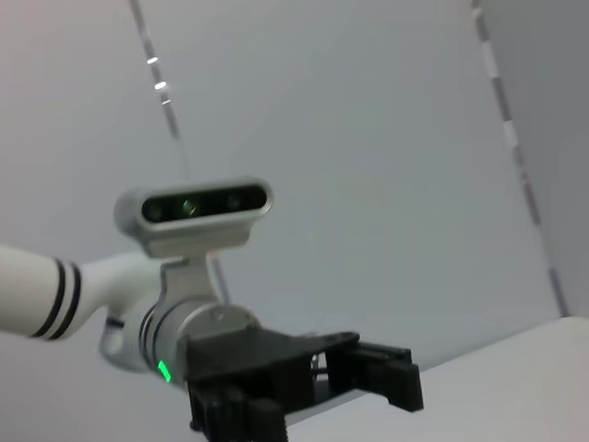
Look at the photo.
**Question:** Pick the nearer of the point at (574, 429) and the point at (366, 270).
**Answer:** the point at (574, 429)

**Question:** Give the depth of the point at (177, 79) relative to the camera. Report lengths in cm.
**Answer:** 88.0 cm

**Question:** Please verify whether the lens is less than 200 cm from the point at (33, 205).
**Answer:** yes

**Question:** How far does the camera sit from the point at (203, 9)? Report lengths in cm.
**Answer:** 88.5 cm

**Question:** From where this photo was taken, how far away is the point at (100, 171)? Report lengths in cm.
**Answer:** 86.2 cm

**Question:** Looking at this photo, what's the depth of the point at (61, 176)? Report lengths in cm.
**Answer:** 85.3 cm

